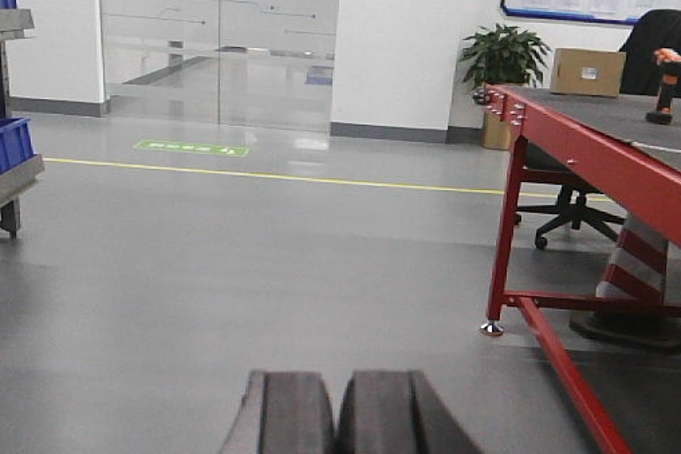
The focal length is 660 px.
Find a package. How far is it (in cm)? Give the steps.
Position in the image: (587, 72)
Edges: (553, 69), (621, 74)
Size in the image = sqrt((621 - 553)**2 + (74 - 69)**2) = 68 px
Real size ~ 23.7 cm
Distance from the camera = focal length * real size / size in the image = 660 * 23.7 / 68 = 230.0 cm
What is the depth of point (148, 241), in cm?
277.4
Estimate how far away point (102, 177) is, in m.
3.651
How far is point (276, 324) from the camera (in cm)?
213.7
